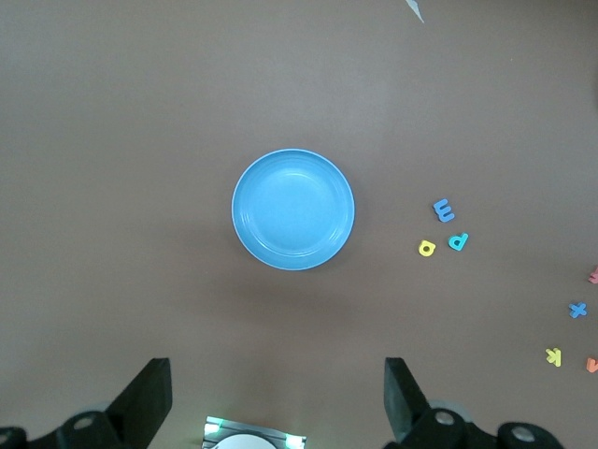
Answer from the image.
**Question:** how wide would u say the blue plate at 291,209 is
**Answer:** Edge to edge, the blue plate at 291,209 spans 19.9 cm.

